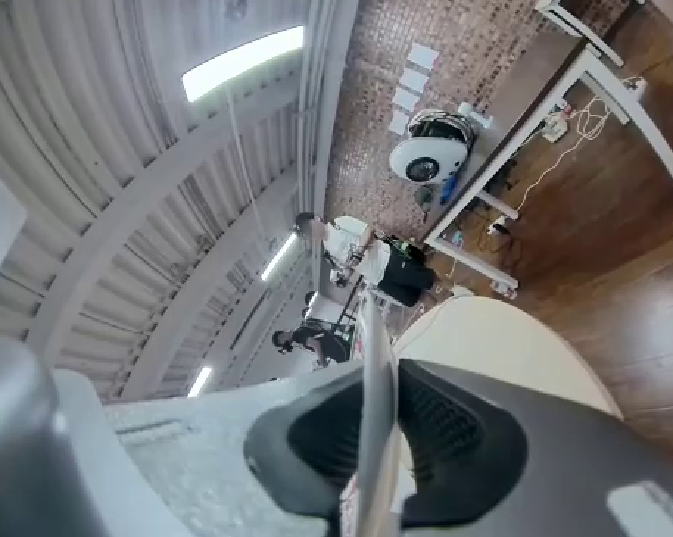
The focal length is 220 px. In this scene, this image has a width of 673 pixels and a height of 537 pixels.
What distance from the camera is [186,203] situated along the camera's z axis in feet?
6.995

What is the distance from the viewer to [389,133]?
97.70 inches

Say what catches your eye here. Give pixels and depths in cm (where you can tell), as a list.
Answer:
- round table (502,339): 23.8 cm
- turntable plate (376,381)

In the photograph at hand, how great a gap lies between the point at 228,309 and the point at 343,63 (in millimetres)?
4234

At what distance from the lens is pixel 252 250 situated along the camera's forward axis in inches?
155.62

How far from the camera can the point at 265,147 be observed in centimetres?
276.3

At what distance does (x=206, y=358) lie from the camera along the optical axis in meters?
3.916

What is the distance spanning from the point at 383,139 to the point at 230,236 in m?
2.392

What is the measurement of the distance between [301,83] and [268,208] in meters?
1.709

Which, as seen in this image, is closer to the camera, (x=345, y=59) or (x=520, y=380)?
(x=520, y=380)

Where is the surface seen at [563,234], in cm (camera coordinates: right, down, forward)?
(121.4, -17.4, 81.0)

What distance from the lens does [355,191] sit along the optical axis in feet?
12.013

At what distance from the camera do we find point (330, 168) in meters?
3.513

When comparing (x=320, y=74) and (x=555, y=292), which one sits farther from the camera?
(x=320, y=74)

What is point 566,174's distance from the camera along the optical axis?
88.0 centimetres

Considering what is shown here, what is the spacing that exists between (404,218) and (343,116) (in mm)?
1861

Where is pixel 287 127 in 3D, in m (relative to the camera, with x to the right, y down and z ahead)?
(-0.768, -1.977, 2.890)

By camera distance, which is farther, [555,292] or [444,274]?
[444,274]
